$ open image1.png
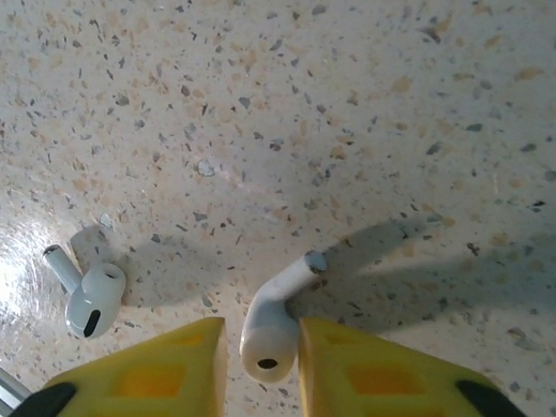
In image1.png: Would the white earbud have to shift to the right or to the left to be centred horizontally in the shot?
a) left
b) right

b

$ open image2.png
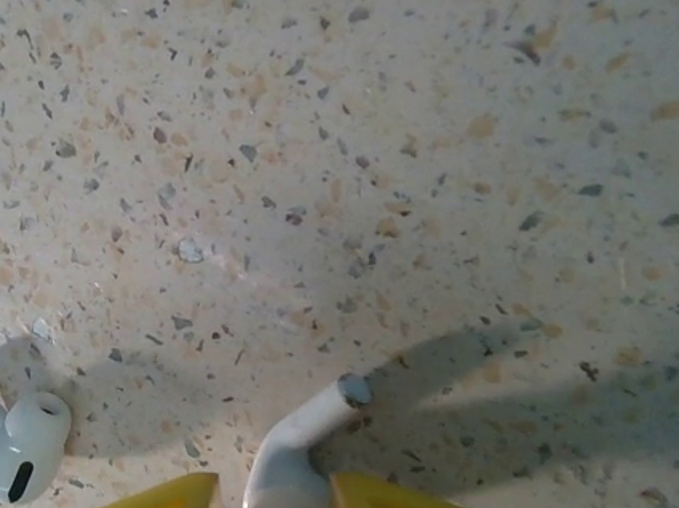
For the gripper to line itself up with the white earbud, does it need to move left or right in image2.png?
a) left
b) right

a

